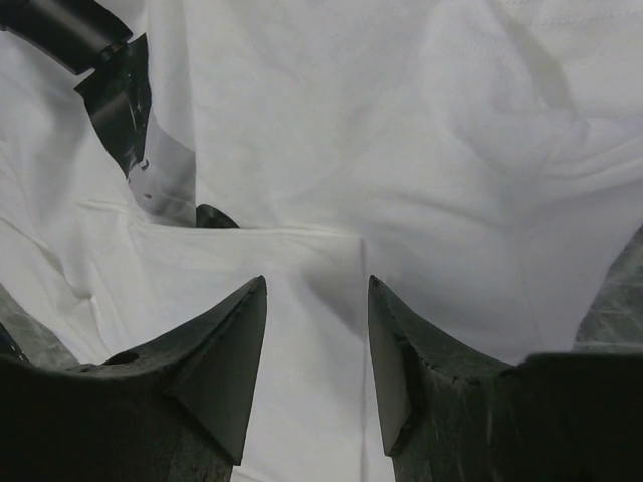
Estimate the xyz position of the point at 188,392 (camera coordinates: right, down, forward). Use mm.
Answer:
(-25, 27, 70)

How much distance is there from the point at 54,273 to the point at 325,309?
0.651 ft

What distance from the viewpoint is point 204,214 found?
184mm

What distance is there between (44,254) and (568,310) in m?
0.309

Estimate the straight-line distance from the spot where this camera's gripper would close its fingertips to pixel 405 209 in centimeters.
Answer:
4.5

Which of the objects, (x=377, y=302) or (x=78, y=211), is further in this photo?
(x=78, y=211)

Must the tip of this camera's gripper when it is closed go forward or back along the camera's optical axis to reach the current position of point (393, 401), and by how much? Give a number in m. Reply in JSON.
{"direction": "back", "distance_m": 0.061}

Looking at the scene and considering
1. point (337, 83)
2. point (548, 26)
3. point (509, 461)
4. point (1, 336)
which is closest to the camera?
point (509, 461)

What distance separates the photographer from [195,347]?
0.082 m

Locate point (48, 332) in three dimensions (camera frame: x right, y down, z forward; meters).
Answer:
(-0.223, 0.074, 0.309)

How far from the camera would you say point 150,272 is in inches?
8.36

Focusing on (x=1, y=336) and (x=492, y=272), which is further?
(x=1, y=336)

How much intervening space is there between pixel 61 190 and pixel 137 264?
70 millimetres

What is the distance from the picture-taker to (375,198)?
15.2cm

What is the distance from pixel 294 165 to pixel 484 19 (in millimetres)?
85

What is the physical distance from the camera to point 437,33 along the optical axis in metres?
0.129

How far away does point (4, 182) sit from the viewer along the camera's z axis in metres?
0.257

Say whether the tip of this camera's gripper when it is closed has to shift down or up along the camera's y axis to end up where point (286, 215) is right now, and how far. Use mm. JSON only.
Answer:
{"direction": "up", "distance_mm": 29}

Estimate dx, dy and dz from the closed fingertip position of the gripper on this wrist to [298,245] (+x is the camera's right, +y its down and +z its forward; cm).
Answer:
(-0.8, -1.6, 2.8)

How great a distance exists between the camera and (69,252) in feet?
0.828

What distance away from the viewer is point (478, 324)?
0.527 ft

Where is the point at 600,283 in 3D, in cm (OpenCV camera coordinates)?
(9.4, 1.6, 13.6)

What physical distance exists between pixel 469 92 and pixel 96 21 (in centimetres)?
15.6

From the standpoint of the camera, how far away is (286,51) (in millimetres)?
149

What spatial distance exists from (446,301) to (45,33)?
202 millimetres

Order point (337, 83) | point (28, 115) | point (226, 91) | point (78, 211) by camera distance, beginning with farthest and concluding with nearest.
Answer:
1. point (78, 211)
2. point (28, 115)
3. point (226, 91)
4. point (337, 83)

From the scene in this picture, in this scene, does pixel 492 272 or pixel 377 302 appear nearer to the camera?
pixel 377 302
